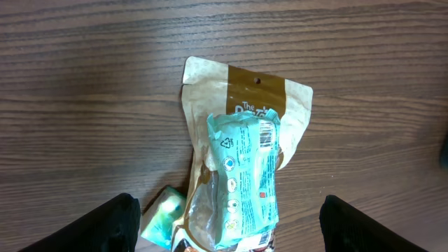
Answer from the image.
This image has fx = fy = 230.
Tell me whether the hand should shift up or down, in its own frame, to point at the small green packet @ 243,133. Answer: down
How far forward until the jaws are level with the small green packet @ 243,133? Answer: 10.9 cm
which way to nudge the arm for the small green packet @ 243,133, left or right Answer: right
